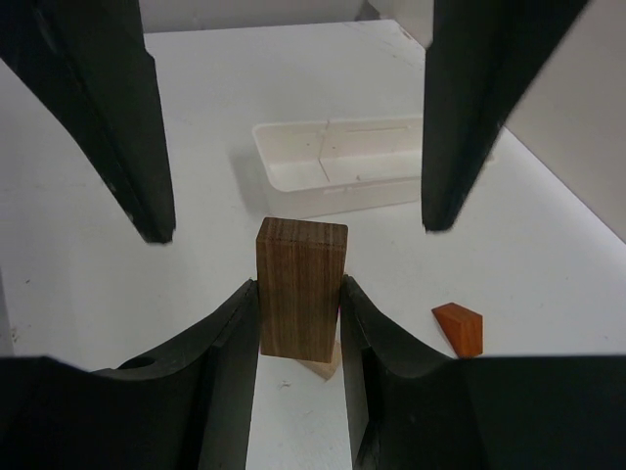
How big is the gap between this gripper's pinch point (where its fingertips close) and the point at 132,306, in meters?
0.25

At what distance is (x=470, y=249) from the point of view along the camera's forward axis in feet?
1.51

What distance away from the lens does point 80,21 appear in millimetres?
77

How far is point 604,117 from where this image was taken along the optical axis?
50.3cm

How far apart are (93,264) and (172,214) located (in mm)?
279

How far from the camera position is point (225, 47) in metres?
0.59

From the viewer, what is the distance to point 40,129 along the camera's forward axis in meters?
0.43

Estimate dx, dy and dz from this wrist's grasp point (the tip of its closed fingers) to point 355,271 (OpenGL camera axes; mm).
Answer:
(48, -17, -259)

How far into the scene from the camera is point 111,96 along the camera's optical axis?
3.46 inches

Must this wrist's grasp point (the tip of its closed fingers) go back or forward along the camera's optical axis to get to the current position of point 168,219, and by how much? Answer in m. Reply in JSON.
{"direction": "back", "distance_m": 0.031}

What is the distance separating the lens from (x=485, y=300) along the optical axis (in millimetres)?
421

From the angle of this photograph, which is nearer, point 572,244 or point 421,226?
point 421,226

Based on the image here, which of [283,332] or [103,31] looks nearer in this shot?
[103,31]

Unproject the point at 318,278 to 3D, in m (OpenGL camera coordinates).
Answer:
(0.001, -0.014, -0.137)

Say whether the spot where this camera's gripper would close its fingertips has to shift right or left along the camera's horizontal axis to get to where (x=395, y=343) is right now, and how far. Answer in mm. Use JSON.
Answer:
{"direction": "right", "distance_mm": 23}

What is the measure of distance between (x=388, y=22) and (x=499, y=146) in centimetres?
35.8

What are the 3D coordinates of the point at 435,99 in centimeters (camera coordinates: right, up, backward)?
(3.6, 4.1, -11.3)

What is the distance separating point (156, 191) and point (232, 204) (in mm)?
319

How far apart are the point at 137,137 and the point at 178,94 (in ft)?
1.50

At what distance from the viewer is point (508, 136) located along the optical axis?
0.62m

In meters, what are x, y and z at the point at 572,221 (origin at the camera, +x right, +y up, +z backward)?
(0.357, 0.022, -0.530)

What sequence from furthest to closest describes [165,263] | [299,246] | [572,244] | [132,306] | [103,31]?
[572,244] > [165,263] > [132,306] > [299,246] > [103,31]

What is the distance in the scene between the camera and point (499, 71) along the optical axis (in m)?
0.08

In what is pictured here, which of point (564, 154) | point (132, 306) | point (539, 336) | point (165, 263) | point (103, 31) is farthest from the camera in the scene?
point (564, 154)

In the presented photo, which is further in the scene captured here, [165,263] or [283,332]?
[165,263]

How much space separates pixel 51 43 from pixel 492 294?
445 millimetres

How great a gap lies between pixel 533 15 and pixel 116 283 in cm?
35.9
